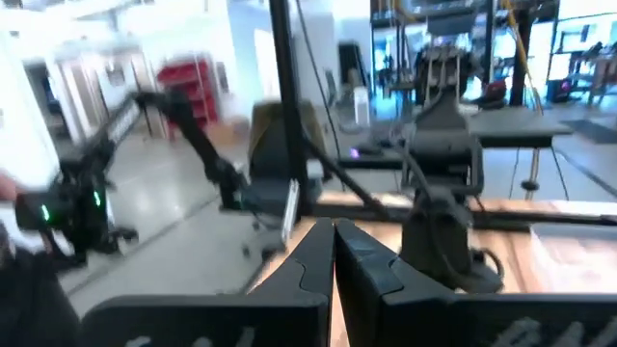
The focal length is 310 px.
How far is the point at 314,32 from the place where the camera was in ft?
17.241

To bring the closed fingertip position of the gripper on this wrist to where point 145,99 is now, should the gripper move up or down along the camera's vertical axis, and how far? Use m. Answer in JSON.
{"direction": "up", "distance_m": 0.180}

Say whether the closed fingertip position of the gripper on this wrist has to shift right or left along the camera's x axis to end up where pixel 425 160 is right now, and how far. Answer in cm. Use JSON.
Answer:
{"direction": "right", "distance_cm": 12.7}

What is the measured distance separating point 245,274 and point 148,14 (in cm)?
462.1

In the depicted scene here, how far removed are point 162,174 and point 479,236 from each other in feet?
14.647

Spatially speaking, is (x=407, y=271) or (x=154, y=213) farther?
(x=154, y=213)

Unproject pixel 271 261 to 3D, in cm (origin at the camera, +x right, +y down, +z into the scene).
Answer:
(-7.6, 18.7, 68.8)

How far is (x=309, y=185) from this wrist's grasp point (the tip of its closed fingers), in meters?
0.761

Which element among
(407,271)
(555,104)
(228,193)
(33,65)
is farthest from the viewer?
(555,104)

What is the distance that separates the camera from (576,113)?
5.373m

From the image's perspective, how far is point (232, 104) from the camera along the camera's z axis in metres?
5.593

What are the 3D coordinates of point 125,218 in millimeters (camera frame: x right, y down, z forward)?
(-1811, 418, 3123)

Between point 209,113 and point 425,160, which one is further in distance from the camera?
point 209,113

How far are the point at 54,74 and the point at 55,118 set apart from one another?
24.37 inches

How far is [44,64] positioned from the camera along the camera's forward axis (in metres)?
4.413

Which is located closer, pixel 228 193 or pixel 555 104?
pixel 228 193

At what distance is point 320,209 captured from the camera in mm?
888

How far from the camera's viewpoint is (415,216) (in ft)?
1.113

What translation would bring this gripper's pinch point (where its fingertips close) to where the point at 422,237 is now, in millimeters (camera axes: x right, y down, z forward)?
(119, 49, 235)

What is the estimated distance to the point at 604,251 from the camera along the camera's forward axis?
609mm

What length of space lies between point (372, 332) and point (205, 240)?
8.769 ft

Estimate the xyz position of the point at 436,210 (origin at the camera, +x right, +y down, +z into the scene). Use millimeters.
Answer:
(135, 35, 322)

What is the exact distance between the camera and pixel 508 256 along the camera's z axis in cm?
62.5

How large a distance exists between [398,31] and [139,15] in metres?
4.033

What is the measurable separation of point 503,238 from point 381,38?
501.5 centimetres

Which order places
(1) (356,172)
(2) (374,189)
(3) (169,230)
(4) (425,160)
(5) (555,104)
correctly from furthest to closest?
(5) (555,104)
(3) (169,230)
(1) (356,172)
(2) (374,189)
(4) (425,160)

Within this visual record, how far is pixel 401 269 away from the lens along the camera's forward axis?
0.069m
